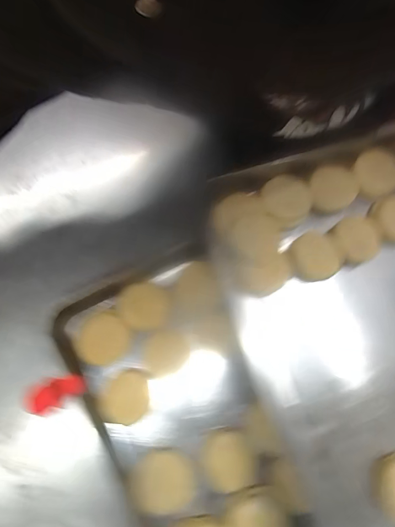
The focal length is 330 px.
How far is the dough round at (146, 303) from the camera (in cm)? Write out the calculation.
Edges: (116, 306), (168, 306)
True size ≈ 6.9 cm
Apparent size = 168 − 116 = 52 px
Depth = focal length × true size ÷ apparent size = 330 × 6.9 ÷ 52 = 43.8 cm
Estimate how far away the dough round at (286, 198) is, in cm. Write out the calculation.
Edges: (261, 197), (311, 197)
True size ≈ 6.7 cm
Apparent size = 311 − 261 = 50 px
Depth = focal length × true size ÷ apparent size = 330 × 6.7 ÷ 50 = 44.2 cm
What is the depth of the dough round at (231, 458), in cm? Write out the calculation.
Edges: (228, 430), (228, 494)
True size ≈ 7.4 cm
Apparent size = 494 − 430 = 64 px
Depth = focal length × true size ÷ apparent size = 330 × 7.4 ÷ 64 = 38.2 cm
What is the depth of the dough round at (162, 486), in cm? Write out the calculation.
Edges: (129, 481), (196, 481)
True size ≈ 7.7 cm
Apparent size = 196 − 129 = 67 px
Depth = focal length × true size ÷ apparent size = 330 × 7.7 ÷ 67 = 37.9 cm
